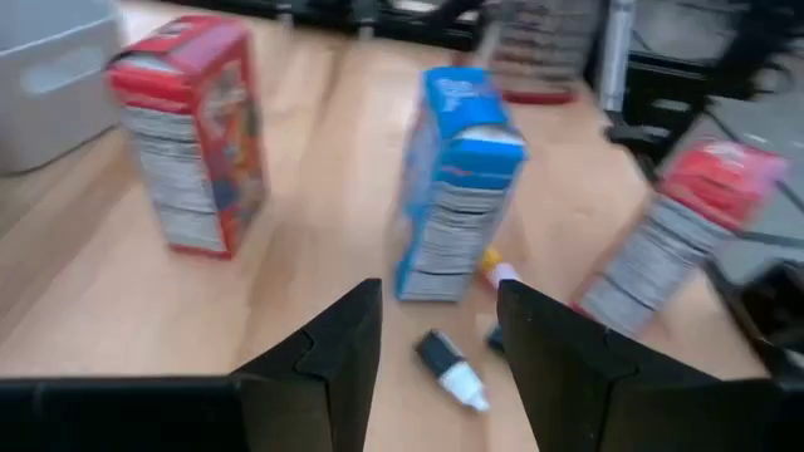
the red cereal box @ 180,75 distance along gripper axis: 94 mm
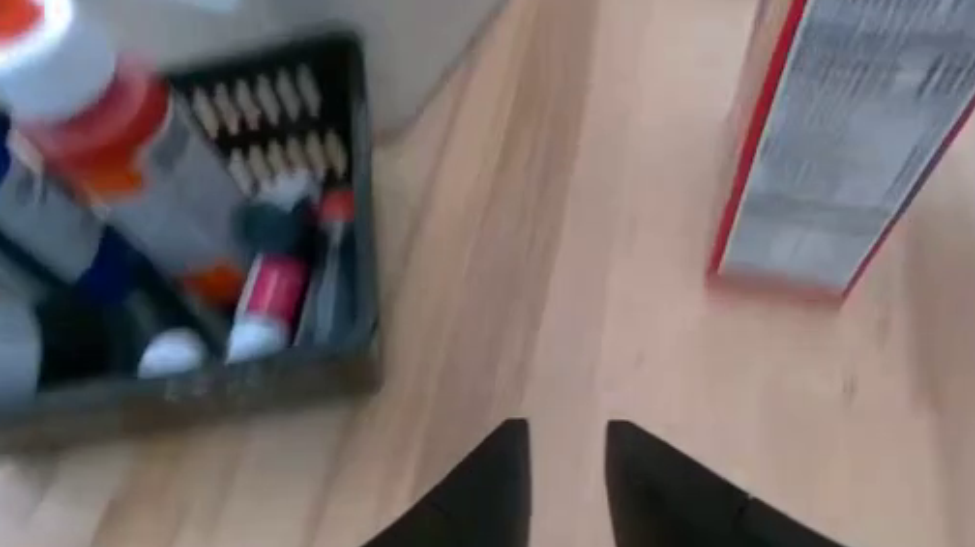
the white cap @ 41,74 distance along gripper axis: 51 mm
